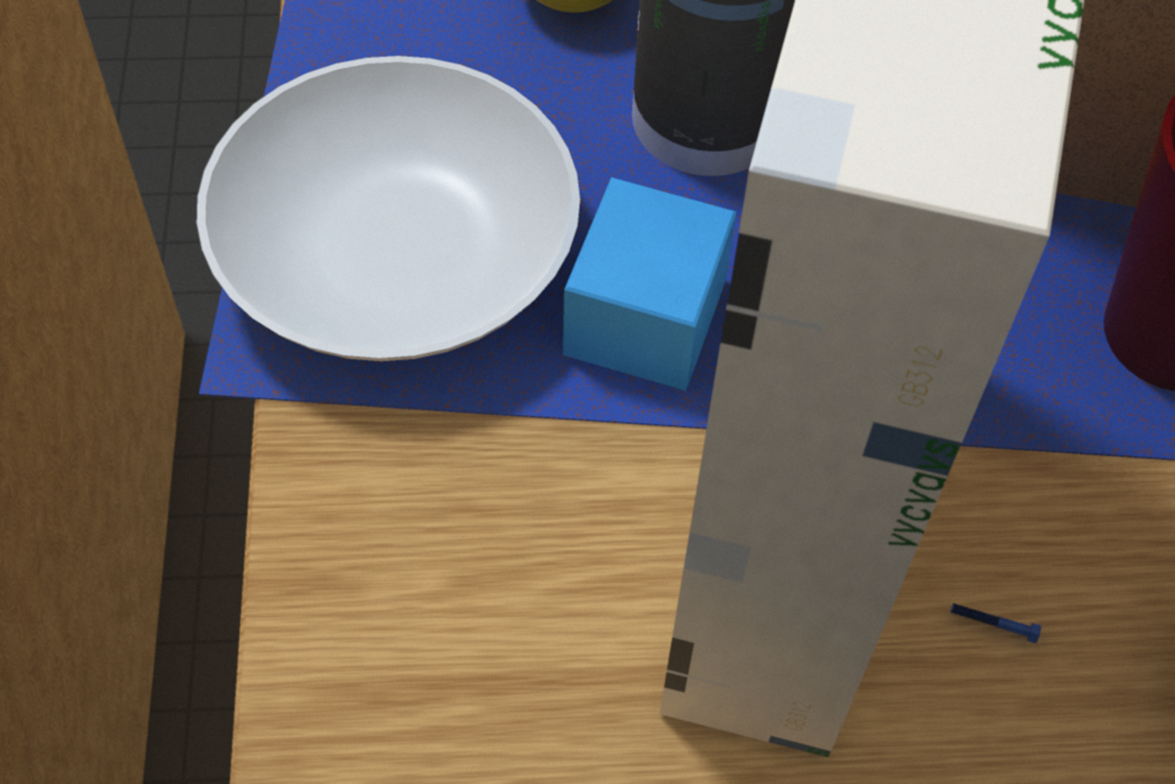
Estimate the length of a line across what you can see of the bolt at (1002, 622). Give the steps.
Real size ≈ 3.0 cm
Opposite edges: (951, 605), (1039, 635)
Size in the image = √((1039 − 951)² + (635 − 605)²) = 93 px
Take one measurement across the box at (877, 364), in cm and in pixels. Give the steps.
Real size ≈ 5.6 cm
Opposite edges: (721, 339), (986, 383)
Size in the image = √((986 − 721)² + (383 − 339)²) = 269 px
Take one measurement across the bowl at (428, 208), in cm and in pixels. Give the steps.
Real size ≈ 13.9 cm
Opposite edges: (197, 208), (578, 208)
Size in the image = 578 − 197 = 381 px
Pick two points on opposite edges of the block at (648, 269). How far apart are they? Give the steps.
Real size ≈ 6.7 cm
Opposite edges: (619, 371), (671, 194)
Size in the image = √((671 − 619)² + (371 − 194)²) = 184 px
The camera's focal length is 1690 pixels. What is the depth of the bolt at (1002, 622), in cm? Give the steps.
Depth = focal length × real size / size in the image = 1690 × 3.0 / 93 = 54.5 cm
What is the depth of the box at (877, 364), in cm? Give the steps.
Depth = focal length × real size / size in the image = 1690 × 5.6 / 269 = 35.2 cm
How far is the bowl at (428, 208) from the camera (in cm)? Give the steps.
Depth = focal length × real size / size in the image = 1690 × 13.9 / 381 = 61.7 cm
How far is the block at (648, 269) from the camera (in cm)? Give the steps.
Depth = focal length × real size / size in the image = 1690 × 6.7 / 184 = 61.5 cm
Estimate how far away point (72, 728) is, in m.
1.020
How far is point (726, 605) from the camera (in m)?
0.470
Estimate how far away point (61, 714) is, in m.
0.996
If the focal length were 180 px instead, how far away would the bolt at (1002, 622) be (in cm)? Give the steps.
Depth = focal length × real size / size in the image = 180 × 3.0 / 93 = 5.8 cm
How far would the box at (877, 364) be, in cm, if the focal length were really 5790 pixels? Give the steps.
Depth = focal length × real size / size in the image = 5790 × 5.6 / 269 = 120.5 cm
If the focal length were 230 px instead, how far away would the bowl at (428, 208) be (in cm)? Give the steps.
Depth = focal length × real size / size in the image = 230 × 13.9 / 381 = 8.4 cm
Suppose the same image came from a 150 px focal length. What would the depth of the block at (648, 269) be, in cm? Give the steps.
Depth = focal length × real size / size in the image = 150 × 6.7 / 184 = 5.5 cm
